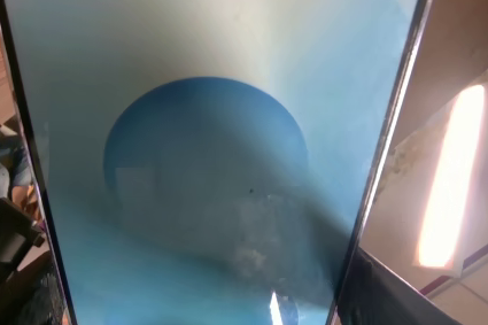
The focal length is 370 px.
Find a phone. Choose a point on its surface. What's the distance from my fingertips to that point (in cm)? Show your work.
Where the fingertips would meet: at (193, 268), depth ≈ 9.5 cm
Phone: at (210, 45), depth ≈ 6.6 cm
Forward = object depth − fingertip depth = 6.6 − 9.5 = -2.9 cm
Right of the fingertips ≈ 0.3 cm
Down from the fingertips ≈ -5.0 cm
Distance = √(forward² + right² + down²) = √((-2.9)² + 0.3² + (-5.0)²) = 5.8 cm
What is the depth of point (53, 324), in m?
0.090
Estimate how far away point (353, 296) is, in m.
0.081
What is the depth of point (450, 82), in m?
0.861
